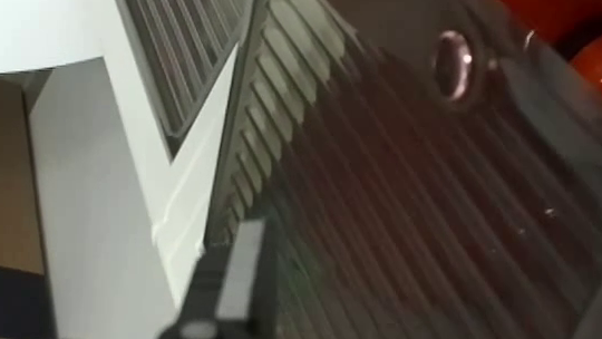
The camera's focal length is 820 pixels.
- What's the straight distance from the point at [262, 287] over to the point at [15, 279]?
[A] 1.3 m
[B] 0.9 m
[C] 2.0 m
[D] 0.6 m
- A
- Which sits closer to the camera, the point at [85, 316] or the point at [21, 88], in this frame?
[A] the point at [21, 88]
[B] the point at [85, 316]
- B
- Need the farther of the point at [262, 287] and the point at [182, 216] from the camera.
[A] the point at [262, 287]
[B] the point at [182, 216]
- B
- Order the point at [15, 279] and the point at [591, 106] by distance to the camera: which is closest?
[A] the point at [15, 279]
[B] the point at [591, 106]
- B
- Estimate the camera's range to the point at [1, 135].
[A] 2.5 m
[B] 1.7 m
- B
